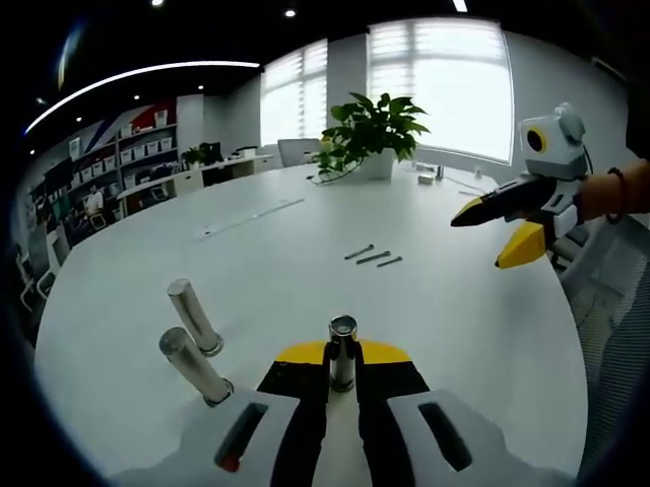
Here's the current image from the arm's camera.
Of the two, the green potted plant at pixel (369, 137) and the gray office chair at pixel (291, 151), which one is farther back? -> the gray office chair
